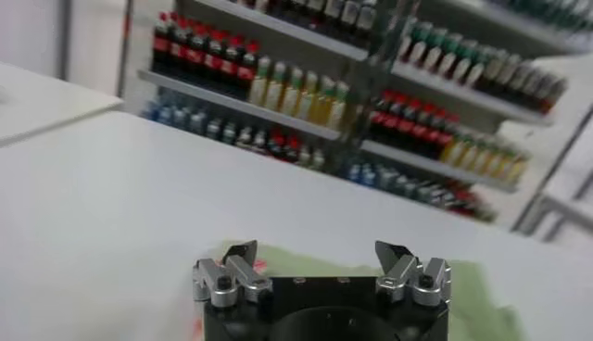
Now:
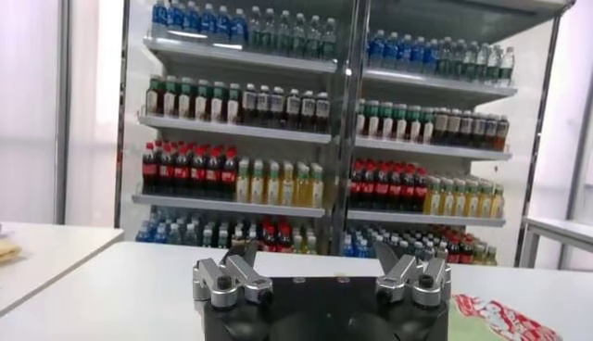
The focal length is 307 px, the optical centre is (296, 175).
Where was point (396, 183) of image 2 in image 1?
[421, 123]
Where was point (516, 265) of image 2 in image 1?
[510, 233]
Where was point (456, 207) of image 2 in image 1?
[474, 163]
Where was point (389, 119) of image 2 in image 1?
[436, 50]
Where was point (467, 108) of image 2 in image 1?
[523, 60]
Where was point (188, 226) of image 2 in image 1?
[194, 117]
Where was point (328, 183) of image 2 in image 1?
[351, 105]
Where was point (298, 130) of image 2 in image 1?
[333, 37]
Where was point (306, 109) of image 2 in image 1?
[347, 15]
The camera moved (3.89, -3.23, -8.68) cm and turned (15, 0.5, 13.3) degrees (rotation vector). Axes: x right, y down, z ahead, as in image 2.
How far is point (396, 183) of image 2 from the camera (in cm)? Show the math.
In image 1: (421, 123)
Lens distortion: small
Corrected for the turn = (421, 123) rotated by (-15, -0.5, -13.3) degrees = (410, 177)
Disparity in x = 410 - 396 = 14 px
Pixels from centre = 410 - 296 = 114 px
Depth = (focal length * move right - pixels from centre * move ahead) / disparity = (307 * 3.89 - 114 * (-8.68)) / 14 = (1194.23 - (-989.52)) / 14 = 2183.75 / 14 = 156.0 cm
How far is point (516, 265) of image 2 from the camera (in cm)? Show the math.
In image 1: (510, 233)
Lens distortion: small
Corrected for the turn = (510, 233) rotated by (-15, -0.5, -13.3) degrees = (538, 265)
Disparity in x = 538 - 516 = 22 px
Pixels from centre = 538 - 296 = 242 px
Depth = (focal length * move right - pixels from centre * move ahead) / disparity = (307 * 3.89 - 242 * (-8.68)) / 22 = (1194.23 - (-2100.56)) / 22 = 3294.79 / 22 = 149.8 cm
